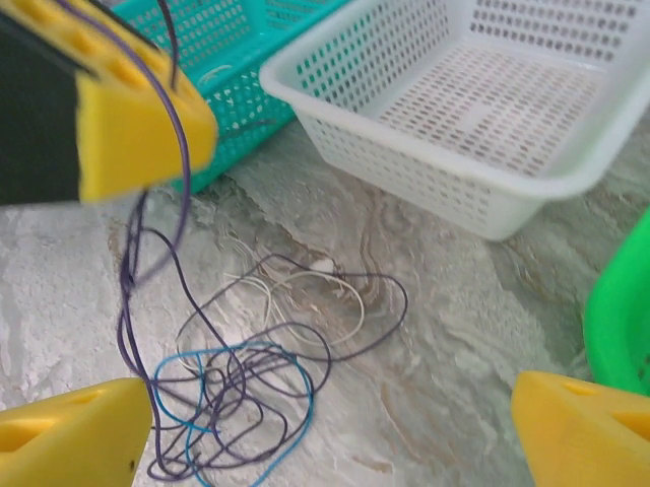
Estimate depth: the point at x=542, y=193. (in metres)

approx. 0.214 metres

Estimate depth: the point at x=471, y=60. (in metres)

approx. 0.473 metres

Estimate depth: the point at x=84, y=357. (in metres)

approx. 0.307 metres

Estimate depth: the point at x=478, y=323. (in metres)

approx. 0.284 metres

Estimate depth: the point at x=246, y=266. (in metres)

approx. 0.340 metres

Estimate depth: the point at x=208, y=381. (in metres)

approx. 0.283 metres

